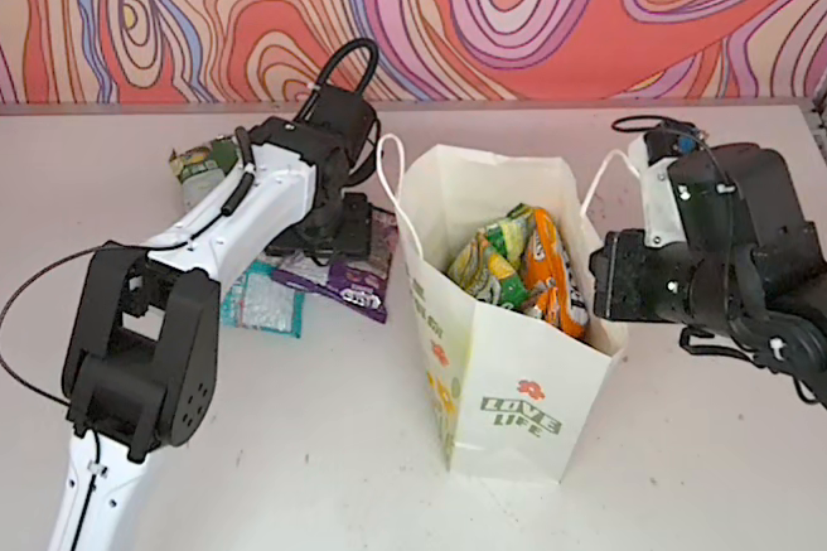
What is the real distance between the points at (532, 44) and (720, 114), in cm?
28.7
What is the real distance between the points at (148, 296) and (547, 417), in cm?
37.0
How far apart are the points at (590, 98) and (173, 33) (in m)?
0.570
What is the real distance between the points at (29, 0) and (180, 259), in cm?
64.6
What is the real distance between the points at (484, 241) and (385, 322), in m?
0.191
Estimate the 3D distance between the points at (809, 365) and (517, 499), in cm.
45.1
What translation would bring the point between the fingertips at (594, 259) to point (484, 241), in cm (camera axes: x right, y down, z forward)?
-7.7, -1.0, 10.1
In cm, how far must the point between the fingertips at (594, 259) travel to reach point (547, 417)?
15.0
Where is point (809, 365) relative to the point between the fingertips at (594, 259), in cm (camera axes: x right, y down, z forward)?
4.8, 4.0, -26.6
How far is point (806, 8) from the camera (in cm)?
118.1
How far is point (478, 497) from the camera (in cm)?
89.8
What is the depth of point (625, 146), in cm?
71.1
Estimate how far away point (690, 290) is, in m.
0.614
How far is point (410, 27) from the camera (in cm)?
120.0
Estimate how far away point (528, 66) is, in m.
1.237
